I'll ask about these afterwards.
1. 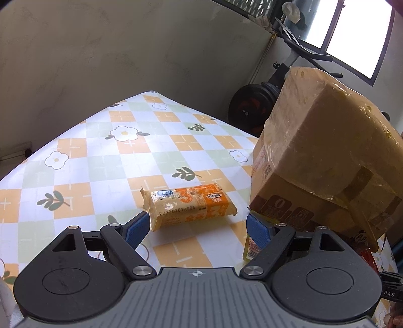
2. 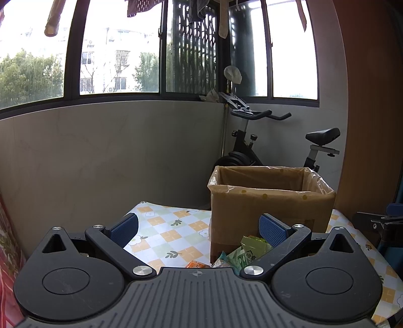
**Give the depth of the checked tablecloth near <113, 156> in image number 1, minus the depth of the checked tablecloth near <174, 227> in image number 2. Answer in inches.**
-14.1 inches

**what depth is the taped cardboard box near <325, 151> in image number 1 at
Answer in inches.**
7.6 inches

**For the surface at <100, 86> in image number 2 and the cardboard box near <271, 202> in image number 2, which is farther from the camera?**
the surface at <100, 86> in image number 2

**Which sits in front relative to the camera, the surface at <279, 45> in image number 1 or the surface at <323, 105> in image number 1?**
the surface at <323, 105> in image number 1

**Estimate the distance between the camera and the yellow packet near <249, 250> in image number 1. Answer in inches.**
8.9 inches

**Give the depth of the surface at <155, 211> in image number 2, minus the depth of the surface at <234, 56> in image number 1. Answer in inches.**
-19.0 inches

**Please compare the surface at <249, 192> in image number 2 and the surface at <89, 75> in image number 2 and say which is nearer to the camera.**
the surface at <249, 192> in image number 2

